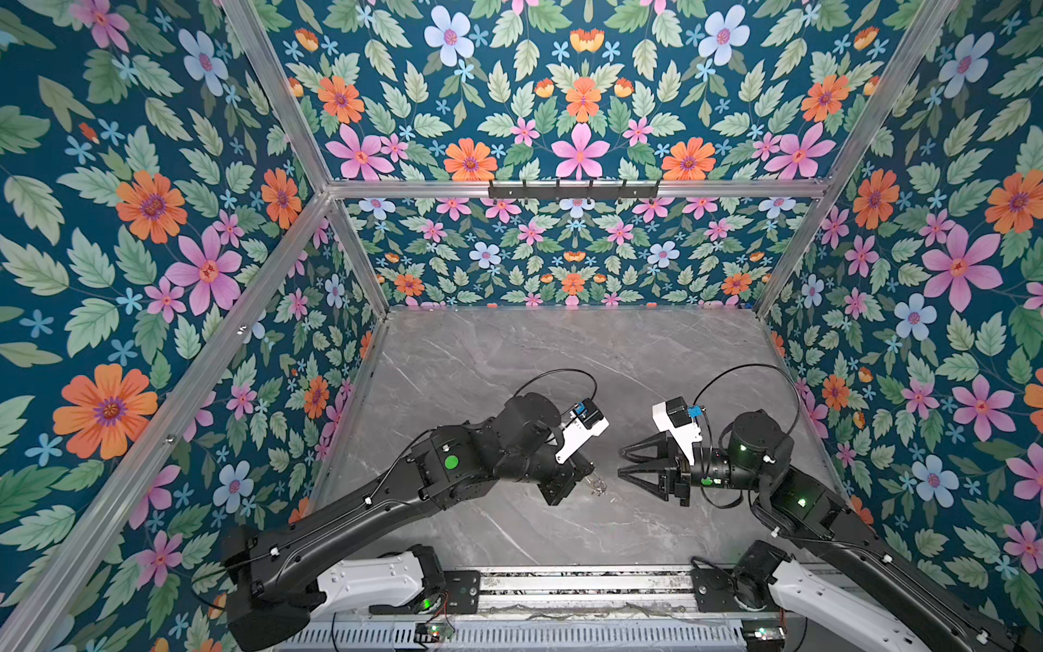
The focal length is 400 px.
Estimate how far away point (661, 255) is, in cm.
112.7
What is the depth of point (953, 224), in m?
0.68
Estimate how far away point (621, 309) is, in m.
1.25
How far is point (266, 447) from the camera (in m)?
0.80
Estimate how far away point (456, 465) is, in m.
0.44
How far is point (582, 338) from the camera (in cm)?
116.1
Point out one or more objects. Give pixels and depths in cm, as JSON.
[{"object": "aluminium base rail", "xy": [648, 589], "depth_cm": 76.8}, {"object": "black hook rail", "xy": [590, 192], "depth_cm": 93.3}]
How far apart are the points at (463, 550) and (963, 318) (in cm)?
99.6
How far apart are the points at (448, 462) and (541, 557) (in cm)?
46.9
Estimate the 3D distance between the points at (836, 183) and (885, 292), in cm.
29.2
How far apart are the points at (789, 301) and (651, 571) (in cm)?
83.0
